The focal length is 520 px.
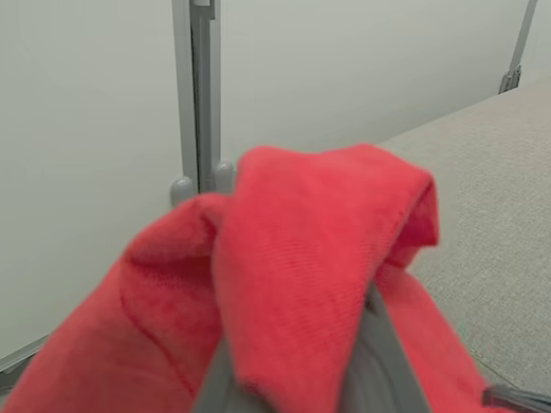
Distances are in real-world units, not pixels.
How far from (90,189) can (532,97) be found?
2.282 feet

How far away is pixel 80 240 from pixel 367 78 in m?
0.61

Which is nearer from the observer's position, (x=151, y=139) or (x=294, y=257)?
(x=294, y=257)

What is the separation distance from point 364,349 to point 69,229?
68.1 cm

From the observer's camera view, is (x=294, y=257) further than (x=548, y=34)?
No

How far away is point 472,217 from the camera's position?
498mm

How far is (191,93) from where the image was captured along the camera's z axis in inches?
29.22

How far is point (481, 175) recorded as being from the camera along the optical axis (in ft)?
1.85

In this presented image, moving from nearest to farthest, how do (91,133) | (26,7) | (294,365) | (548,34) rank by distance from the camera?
(294,365)
(26,7)
(91,133)
(548,34)

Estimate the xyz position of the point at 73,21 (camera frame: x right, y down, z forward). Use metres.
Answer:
(-0.223, -0.206, 0.587)

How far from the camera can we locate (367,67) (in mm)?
986

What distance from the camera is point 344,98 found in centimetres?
98.6

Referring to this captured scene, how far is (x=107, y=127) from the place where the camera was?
2.204 feet

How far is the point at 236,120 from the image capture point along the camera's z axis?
2.693ft

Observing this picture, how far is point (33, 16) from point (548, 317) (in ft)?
1.89

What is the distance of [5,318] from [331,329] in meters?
0.72

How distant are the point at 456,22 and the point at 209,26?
26.94 inches

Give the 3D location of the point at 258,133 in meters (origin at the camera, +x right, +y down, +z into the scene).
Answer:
(-0.026, -0.122, 0.867)

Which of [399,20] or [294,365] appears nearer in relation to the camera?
[294,365]

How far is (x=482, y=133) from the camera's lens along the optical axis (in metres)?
0.67

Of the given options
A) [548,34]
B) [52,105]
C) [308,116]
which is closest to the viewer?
[52,105]

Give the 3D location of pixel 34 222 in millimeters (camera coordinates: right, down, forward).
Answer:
(-294, 19, 657)

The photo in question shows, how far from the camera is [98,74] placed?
0.63m
